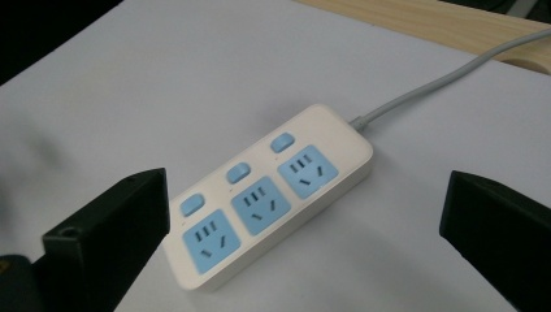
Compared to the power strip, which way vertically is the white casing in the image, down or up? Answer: up
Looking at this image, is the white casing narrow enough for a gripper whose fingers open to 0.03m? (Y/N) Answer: N
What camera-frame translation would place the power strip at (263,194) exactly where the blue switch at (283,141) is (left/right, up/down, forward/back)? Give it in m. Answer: right: 0.016, up: 0.040, forward: 0.019
